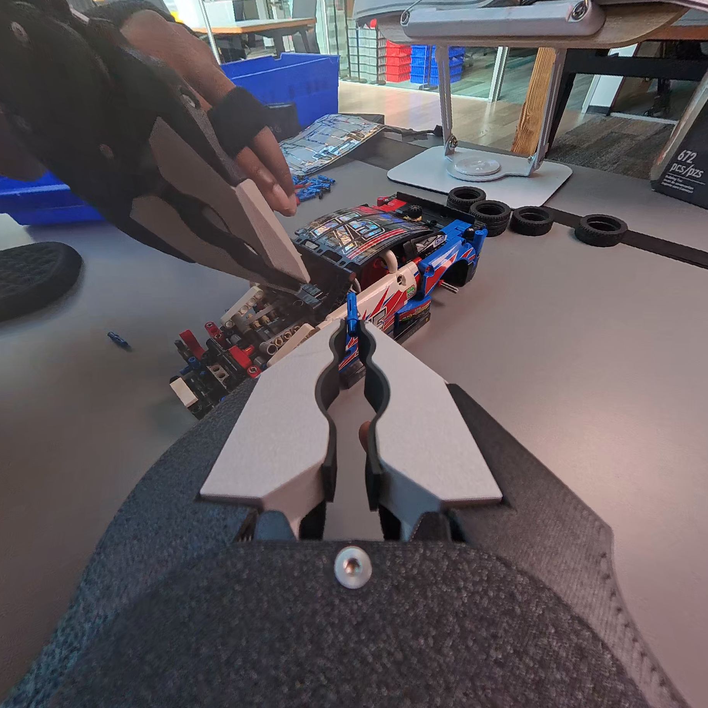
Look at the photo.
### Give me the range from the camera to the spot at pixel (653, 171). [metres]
0.399 m

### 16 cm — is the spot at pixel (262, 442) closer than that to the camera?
yes

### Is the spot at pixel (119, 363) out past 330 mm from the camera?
no

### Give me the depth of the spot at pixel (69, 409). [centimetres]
23.1 cm

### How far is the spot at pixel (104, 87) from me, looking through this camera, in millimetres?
133 mm

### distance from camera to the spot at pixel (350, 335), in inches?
5.0 in

